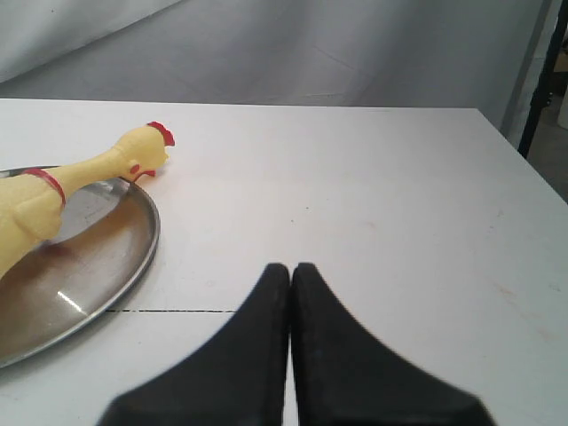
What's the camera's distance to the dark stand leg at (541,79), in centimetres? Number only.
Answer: 100
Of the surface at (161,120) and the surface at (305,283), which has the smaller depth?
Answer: surface at (305,283)
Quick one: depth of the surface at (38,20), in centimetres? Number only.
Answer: 86
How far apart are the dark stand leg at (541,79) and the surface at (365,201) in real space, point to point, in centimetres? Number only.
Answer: 78
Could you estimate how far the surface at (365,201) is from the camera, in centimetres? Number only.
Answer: 47
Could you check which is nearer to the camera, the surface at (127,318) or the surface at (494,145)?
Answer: surface at (127,318)
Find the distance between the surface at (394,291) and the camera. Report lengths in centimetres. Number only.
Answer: 36
